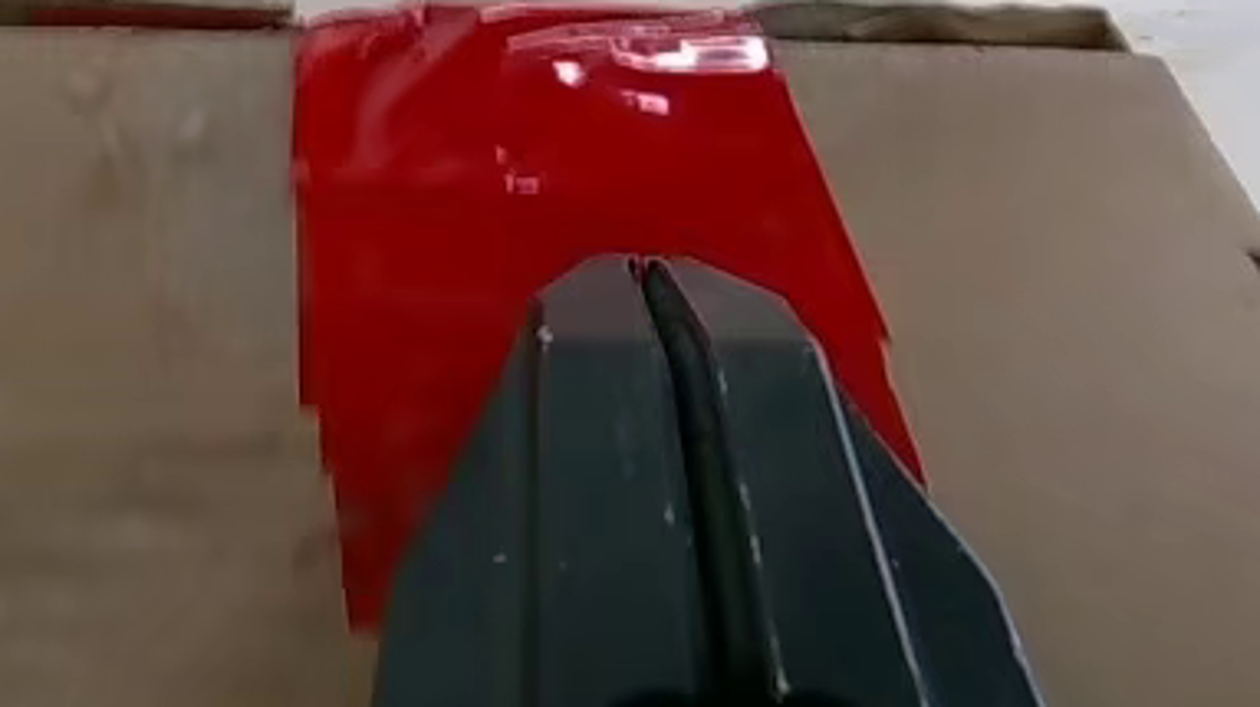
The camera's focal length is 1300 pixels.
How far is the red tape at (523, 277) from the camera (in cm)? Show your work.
Actual size ≈ 4.8 cm
Opposite edges: (300, 336), (835, 196)
Size in the image = √((835 - 300)² + (336 - 196)²) = 553 px
Depth = focal length × actual size / size in the image = 1300 × 4.8 / 553 = 11.3 cm
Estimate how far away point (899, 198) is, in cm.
12.5
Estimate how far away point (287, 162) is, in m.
0.115
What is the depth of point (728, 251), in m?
0.110
